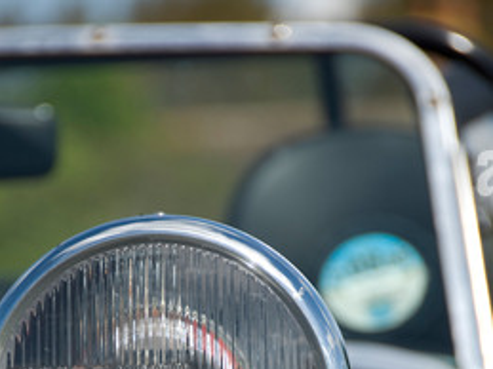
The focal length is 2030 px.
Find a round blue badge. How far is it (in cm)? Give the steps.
Position in the image: (374, 282)
Endpoints: (322, 295), (429, 271)
Span in pixels = sqrt((429 - 322)**2 + (295 - 271)**2) = 110 px
Actual span ~ 9.1 cm
Depth = focal length * actual span / span in pixels = 2030 * 9.1 / 110 = 167.9 cm
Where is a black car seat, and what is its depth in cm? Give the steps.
Position in the image: (349, 210)
Endpoints: (276, 147), (452, 347)
Span in pixels = sqrt((452 - 276)**2 + (347 - 147)**2) = 266 px
Actual span ~ 22.7 cm
Depth = focal length * actual span / span in pixels = 2030 * 22.7 / 266 = 173.2 cm
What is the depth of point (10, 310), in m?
1.032
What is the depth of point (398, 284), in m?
1.682
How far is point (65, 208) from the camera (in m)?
2.164
